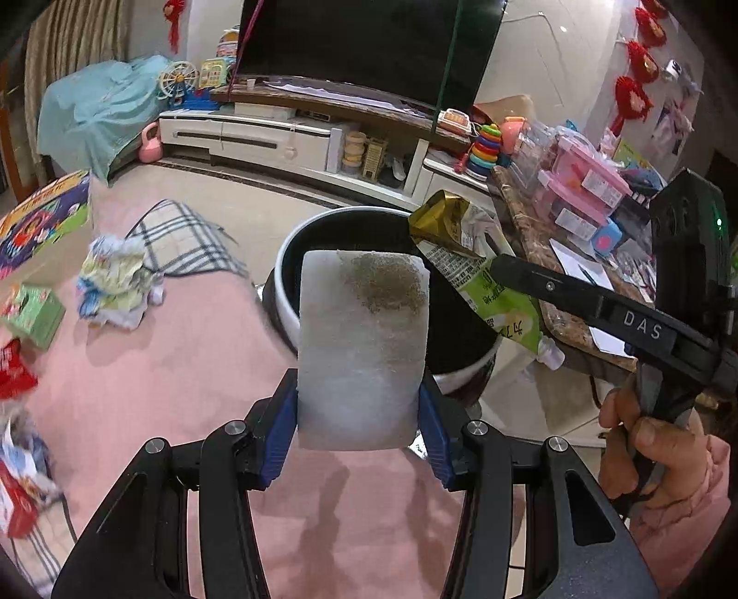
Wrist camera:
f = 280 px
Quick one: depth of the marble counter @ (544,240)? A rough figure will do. Estimated at 47 cm.
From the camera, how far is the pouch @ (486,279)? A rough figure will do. It's 16 cm away.
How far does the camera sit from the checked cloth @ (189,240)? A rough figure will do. 25 cm.
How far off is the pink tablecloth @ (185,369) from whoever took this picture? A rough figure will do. Depth: 17 cm.
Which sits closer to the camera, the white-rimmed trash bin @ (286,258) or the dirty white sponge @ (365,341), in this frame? Pretty sure it's the dirty white sponge.
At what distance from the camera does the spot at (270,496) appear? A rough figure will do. Depth: 13 cm.
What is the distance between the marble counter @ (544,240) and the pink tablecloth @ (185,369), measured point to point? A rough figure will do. I get 61 cm.
